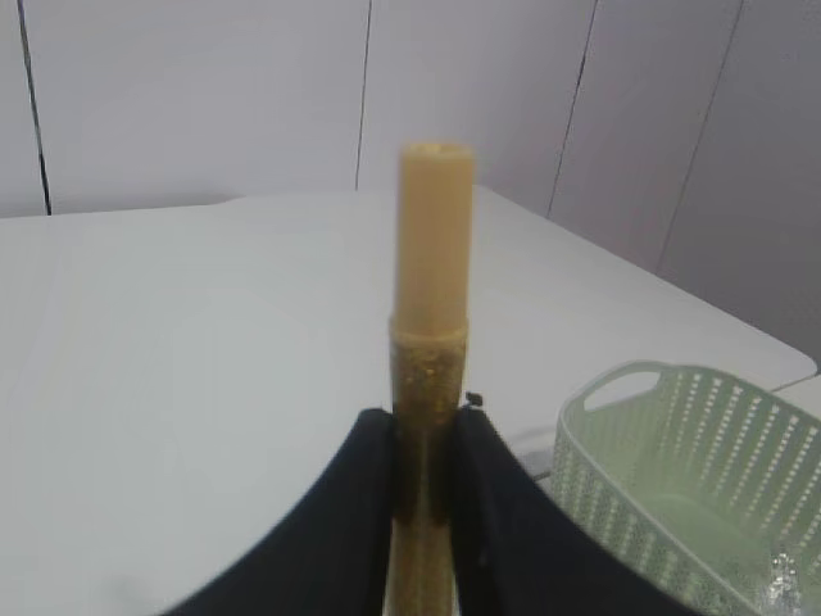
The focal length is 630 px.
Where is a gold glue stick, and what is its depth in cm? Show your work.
Position in the image: (432, 321)
Edges: (392, 378), (463, 381)
Span in pixels = sqrt((463 - 392)^2 + (381 - 378)^2) = 71 px
True span ≈ 1.3 cm
Depth = focal length * true span / span in pixels = 630 * 1.3 / 71 = 11.5 cm
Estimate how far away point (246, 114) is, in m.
0.826
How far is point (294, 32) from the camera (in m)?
0.810
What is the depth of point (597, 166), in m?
1.178
